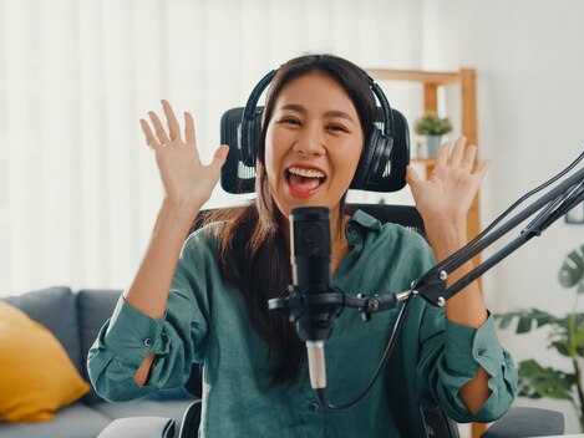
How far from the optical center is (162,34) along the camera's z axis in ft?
13.5

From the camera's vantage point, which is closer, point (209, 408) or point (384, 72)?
point (209, 408)

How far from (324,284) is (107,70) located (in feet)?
11.1

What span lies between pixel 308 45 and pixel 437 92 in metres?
0.82

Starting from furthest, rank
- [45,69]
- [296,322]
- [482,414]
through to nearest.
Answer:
[45,69]
[482,414]
[296,322]

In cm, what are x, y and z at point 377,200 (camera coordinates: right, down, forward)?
(44, -9, 444)

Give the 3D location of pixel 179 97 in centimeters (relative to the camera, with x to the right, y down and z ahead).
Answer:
(-54, -58, 414)

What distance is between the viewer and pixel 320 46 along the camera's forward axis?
4.34 m

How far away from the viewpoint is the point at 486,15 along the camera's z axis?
4.49 meters

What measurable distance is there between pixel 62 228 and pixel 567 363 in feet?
7.80

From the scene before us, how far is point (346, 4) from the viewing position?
450 cm

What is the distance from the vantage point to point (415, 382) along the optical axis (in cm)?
146

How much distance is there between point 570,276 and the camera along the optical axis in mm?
3636

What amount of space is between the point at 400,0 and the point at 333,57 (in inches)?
129

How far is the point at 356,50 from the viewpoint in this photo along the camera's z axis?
4.50 metres

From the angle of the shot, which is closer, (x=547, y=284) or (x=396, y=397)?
(x=396, y=397)

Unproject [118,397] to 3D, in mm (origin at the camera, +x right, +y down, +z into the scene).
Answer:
(-271, 280, 1356)

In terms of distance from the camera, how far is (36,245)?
3.90m

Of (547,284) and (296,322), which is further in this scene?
(547,284)

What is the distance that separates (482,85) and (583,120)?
84 centimetres

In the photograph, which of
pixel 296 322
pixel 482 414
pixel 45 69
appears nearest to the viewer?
pixel 296 322

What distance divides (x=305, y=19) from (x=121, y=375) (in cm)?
335

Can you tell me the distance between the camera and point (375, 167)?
1.48 meters
